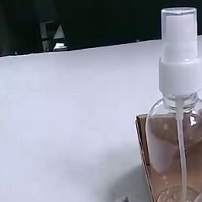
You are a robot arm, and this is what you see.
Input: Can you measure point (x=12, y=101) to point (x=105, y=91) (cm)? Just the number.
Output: 10.6
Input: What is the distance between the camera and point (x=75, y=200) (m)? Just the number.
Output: 0.290
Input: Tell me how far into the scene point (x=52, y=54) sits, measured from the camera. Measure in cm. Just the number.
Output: 50.4
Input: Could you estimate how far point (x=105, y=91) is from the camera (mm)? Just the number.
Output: 413
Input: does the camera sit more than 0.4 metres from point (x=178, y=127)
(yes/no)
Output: No
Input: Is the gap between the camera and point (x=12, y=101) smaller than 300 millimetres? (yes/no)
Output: No
